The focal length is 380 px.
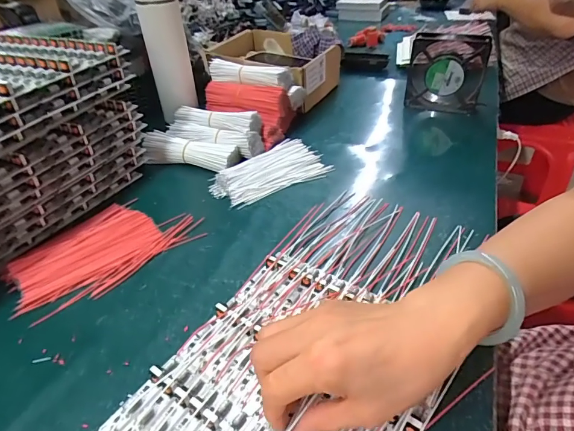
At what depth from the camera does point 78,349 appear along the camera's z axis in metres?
0.328

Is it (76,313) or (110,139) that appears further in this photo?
(110,139)

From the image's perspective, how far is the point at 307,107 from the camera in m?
0.712

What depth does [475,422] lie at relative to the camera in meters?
0.271

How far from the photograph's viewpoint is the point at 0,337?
0.339m

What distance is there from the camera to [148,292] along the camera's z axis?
38.0cm

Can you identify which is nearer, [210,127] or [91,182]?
[91,182]

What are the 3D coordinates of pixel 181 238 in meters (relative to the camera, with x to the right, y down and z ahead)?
(-0.122, 0.026, 0.440)

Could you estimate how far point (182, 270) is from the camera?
402 millimetres

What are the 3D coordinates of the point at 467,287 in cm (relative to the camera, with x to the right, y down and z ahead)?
(12.7, 5.0, 26.6)

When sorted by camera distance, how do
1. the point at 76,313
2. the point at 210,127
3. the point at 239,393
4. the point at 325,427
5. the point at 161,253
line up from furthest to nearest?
the point at 210,127 > the point at 161,253 > the point at 76,313 > the point at 239,393 > the point at 325,427

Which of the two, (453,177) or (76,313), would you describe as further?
(453,177)

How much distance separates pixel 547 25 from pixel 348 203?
0.792 m

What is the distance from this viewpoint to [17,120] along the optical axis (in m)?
0.361

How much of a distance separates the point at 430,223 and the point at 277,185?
0.201m

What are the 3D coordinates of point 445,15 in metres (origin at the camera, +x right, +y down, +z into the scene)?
(0.519, -0.654, 1.243)

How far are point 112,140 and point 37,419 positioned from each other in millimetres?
326

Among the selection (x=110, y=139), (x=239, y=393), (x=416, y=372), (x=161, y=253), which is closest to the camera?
(x=416, y=372)

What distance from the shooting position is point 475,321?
0.243 meters

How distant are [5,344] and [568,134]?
1412 mm

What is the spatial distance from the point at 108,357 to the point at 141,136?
1.061ft

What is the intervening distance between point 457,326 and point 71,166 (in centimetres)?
43.2

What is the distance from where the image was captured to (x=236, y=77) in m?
0.643
